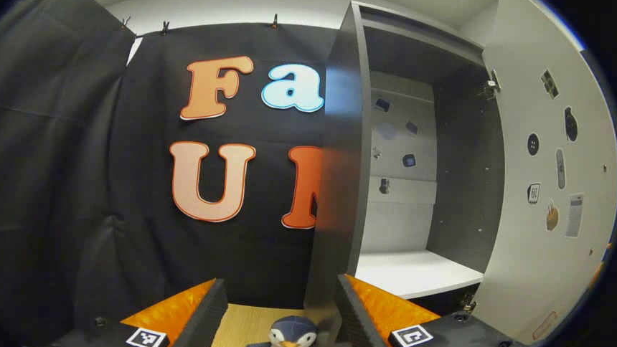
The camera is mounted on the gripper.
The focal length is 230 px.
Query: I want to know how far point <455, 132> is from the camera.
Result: 56.4cm.
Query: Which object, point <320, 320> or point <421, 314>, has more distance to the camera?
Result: Point <320, 320>.
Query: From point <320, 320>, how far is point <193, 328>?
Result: 41.3cm.
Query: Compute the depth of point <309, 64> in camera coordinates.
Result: 80.9cm.
